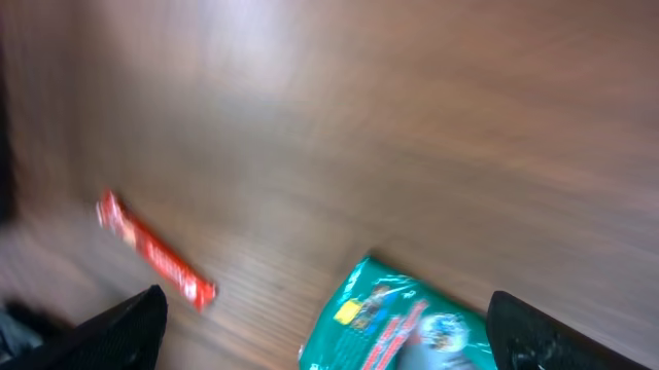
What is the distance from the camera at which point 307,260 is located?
29.6 centimetres

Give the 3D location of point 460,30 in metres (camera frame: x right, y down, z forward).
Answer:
(0.091, -0.104, 0.225)

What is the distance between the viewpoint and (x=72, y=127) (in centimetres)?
35.5

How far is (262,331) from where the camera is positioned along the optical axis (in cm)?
32.8

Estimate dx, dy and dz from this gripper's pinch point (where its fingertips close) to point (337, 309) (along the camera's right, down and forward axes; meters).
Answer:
(0.009, 0.069, 0.180)

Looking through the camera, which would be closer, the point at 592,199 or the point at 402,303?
the point at 592,199

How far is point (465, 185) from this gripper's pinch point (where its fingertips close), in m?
0.182

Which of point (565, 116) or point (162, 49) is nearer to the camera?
point (565, 116)

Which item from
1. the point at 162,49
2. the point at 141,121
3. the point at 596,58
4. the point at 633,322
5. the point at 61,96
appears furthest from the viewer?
the point at 61,96

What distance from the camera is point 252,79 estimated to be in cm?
27.9

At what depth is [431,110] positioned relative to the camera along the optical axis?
0.787 ft

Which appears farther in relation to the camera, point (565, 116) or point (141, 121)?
point (141, 121)

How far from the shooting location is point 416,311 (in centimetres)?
25.9

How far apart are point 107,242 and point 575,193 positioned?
444 mm

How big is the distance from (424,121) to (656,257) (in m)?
0.172

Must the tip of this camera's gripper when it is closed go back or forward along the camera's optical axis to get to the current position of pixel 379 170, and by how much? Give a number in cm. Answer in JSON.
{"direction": "forward", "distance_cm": 16.5}

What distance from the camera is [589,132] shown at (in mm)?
213

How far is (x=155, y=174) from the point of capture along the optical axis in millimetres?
331

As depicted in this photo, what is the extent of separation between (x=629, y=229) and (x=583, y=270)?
39mm

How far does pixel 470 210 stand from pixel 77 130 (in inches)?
15.55

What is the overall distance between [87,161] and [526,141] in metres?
0.417

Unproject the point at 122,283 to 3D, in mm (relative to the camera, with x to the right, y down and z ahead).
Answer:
(-234, 114, 379)

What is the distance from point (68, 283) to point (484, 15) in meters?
0.523

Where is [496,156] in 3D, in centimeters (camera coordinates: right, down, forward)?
(11.9, -1.9, 23.2)

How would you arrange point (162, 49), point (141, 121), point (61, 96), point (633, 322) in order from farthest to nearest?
point (61, 96), point (141, 121), point (162, 49), point (633, 322)

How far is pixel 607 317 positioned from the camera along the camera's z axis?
0.229 m

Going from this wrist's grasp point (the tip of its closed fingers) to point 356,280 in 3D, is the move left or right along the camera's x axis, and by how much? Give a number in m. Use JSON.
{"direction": "right", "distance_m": 0.025}
